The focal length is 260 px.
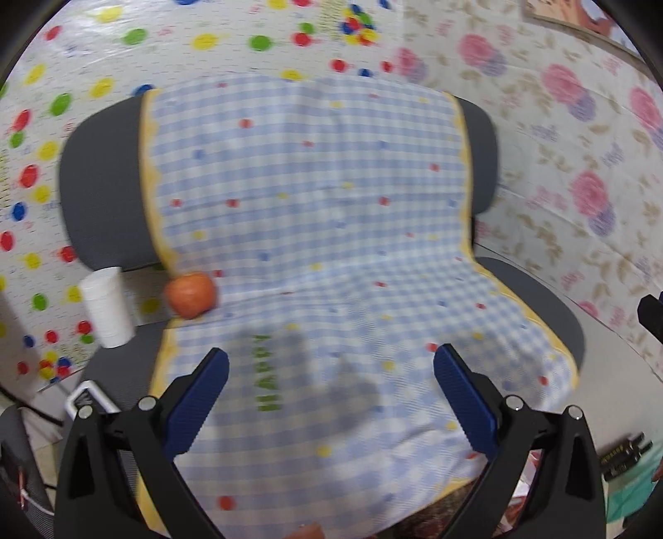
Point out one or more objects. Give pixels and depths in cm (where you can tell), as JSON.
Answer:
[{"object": "white paper cup", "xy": [107, 307]}, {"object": "blue checked cloth", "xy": [331, 256], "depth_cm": 43.4}, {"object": "grey chair", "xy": [99, 187]}, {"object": "orange fruit", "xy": [189, 295], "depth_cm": 32.2}]

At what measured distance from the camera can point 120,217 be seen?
0.881ft

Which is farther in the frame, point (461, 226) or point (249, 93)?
point (461, 226)

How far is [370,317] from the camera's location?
336 mm

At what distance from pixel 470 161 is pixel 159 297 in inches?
29.37

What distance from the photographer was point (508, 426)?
0.174ft

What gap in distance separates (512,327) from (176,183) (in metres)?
0.536

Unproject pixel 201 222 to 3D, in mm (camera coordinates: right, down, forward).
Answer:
(-184, -82, 323)

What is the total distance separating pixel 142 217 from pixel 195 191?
0.295 feet

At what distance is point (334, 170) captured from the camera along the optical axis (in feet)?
1.209

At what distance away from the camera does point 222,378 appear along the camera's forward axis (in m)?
0.100

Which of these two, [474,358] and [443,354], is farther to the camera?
[474,358]

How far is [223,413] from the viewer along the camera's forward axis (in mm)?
221

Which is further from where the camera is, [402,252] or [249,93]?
[402,252]

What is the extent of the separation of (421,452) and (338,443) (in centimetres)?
7.7

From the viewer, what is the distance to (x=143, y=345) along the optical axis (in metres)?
0.288

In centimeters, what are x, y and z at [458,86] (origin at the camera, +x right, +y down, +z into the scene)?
(35.3, -53.8, 48.9)

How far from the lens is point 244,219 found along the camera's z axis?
342mm
